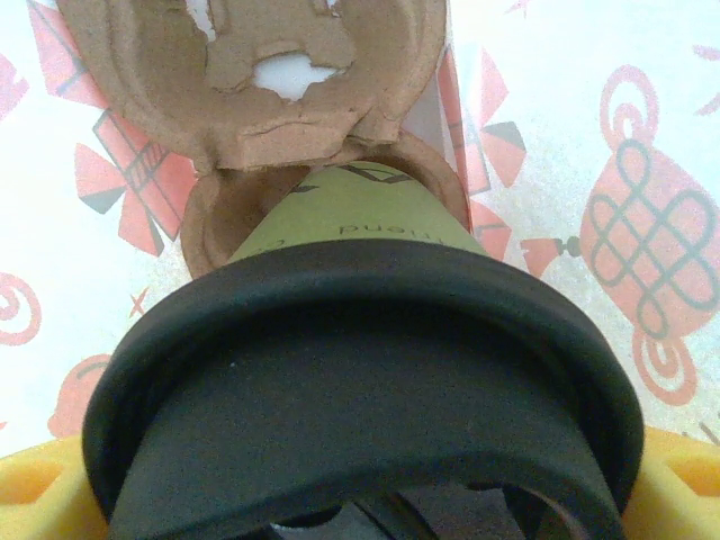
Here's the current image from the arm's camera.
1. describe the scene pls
A green cup with a black top fills the foreground, with yellow gripper parts at the lower left and right edges. Behind it is a brown molded-pulp carrier, and everything sits over a whitish surface printed with red and grey festive designs.
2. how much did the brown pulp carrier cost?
Can't tell its price from a photo.
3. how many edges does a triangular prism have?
A triangular prism has 9 edges.
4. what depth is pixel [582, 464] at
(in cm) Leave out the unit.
5.6
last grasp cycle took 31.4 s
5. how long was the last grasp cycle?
31.4 s
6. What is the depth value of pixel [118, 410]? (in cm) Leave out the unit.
6.5
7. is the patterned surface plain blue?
No, it's whitish with red designs.
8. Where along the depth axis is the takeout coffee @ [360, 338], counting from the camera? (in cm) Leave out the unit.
5.8
